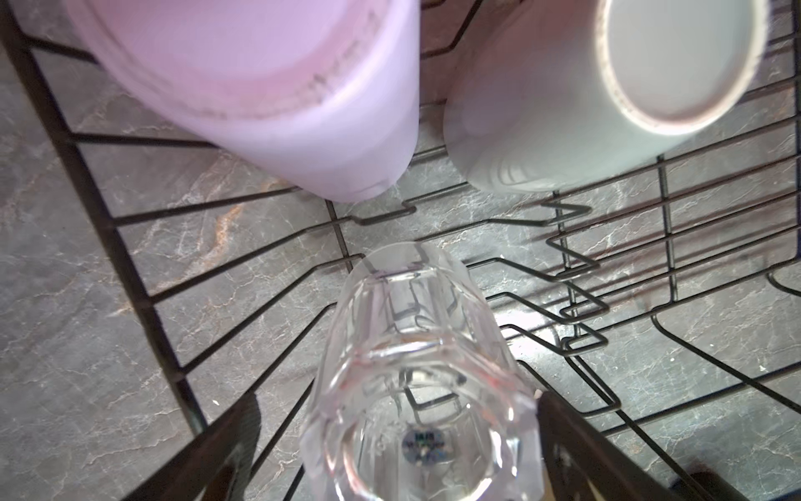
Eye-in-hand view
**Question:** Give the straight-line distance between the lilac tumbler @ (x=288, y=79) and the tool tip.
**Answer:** 3.6 inches

